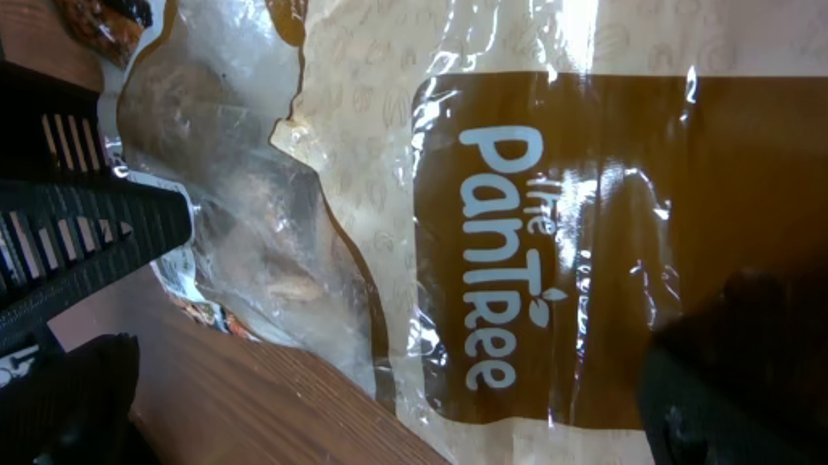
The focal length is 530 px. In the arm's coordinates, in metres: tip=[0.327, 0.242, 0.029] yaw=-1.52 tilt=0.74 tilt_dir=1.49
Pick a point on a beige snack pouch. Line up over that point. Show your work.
Beige snack pouch: pixel (581, 60)
Where the gripper would land: (439, 327)
Error right in the image ≈ 0.018 m
Error up in the image ≈ 0.053 m
Image right, in the arm's axes = (cos(yaw), sin(yaw)) = (cos(-1.52), sin(-1.52)) = (0.051, -0.999)
Image up, in the arm's axes = (-sin(yaw), cos(yaw)) = (0.999, 0.051)
Move = error right * image right + error up * image up = 0.018 * (0.051, -0.999) + 0.053 * (0.999, 0.051) = (0.054, -0.015) m
New position = tip + move = (0.327, 0.242) + (0.054, -0.015) = (0.381, 0.227) m
Distance to move = sqrt(0.054^2 + (-0.015)^2) = 0.056 m
Lined up before the move (within 0.02 m)? 0.056 >= 0.02, so no
